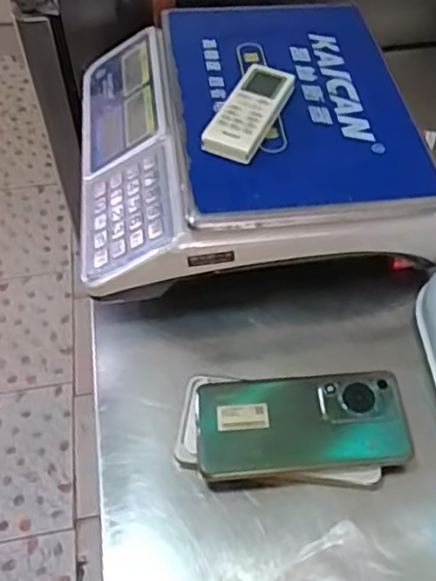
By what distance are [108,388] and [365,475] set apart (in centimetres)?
22.5

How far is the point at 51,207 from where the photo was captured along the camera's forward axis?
5.522ft

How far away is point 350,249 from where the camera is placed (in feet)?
1.907

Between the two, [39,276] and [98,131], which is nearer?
[98,131]

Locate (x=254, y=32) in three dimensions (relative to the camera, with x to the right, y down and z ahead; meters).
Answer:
(0.038, -0.278, 0.689)

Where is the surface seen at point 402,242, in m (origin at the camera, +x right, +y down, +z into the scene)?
(0.165, -0.043, 0.582)

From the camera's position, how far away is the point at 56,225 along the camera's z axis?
166.3cm

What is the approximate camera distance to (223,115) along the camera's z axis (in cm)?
57.2

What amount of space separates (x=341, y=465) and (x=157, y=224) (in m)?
0.247

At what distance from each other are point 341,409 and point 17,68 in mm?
1734

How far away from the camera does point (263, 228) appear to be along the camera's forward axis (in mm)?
548

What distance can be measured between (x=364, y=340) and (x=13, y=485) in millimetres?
866

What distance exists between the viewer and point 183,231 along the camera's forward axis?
0.553 metres

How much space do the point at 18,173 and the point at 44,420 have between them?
722mm

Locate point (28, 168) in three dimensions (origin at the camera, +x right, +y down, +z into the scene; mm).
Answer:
(-502, -327, 1780)

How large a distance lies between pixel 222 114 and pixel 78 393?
3.131 feet

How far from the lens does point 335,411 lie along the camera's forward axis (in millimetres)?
541

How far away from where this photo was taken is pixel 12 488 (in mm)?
1315

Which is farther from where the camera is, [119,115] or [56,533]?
[56,533]

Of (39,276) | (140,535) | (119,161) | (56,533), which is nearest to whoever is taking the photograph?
(140,535)

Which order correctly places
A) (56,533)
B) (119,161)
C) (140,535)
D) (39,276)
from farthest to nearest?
1. (39,276)
2. (56,533)
3. (119,161)
4. (140,535)

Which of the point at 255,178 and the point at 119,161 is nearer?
the point at 255,178

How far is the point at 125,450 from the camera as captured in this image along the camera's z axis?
1.826ft
